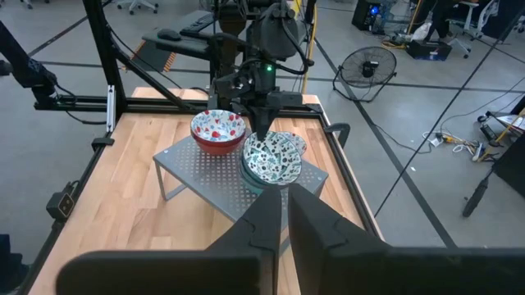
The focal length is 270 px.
Prompt: The teal-patterned bowl at pixel [272, 156] — depth?
Response: 0.50 meters

